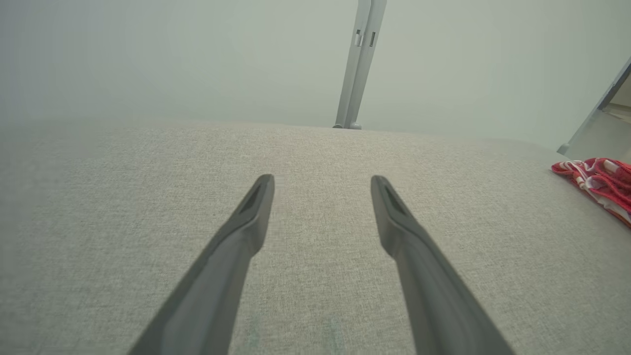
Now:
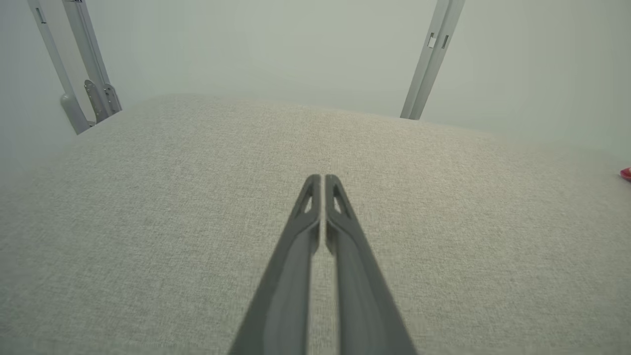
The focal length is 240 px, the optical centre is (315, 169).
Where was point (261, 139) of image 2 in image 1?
[137, 187]
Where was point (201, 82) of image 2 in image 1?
[94, 97]
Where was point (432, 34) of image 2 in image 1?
[358, 31]
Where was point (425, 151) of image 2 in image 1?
[358, 172]
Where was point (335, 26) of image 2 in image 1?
[251, 24]
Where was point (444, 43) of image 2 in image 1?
[372, 40]
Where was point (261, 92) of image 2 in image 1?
[173, 104]
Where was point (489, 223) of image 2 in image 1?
hidden
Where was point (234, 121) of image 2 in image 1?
[103, 161]
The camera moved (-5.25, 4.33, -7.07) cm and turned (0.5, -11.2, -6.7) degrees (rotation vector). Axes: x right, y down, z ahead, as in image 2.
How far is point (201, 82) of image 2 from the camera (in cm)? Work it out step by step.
In image 1: (94, 97)
Lens distortion: too large to triangulate
Depth ~ 76.0 cm
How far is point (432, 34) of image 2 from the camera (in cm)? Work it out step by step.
In image 1: (358, 31)
Lens distortion: small
Without the rotation = (358, 31) rotated by (-0.5, 11.2, 6.7) degrees = (426, 34)
Parallax in x = 426 - 432 = -6 px, too small to triangulate
Depth ~ 65.2 cm
